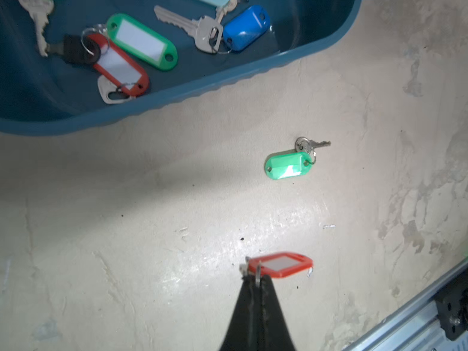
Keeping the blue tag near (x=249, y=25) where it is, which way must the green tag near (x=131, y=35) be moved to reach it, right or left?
Right.
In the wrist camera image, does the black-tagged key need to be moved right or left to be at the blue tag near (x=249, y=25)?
Right.
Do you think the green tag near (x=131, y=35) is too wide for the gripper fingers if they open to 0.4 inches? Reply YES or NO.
YES.
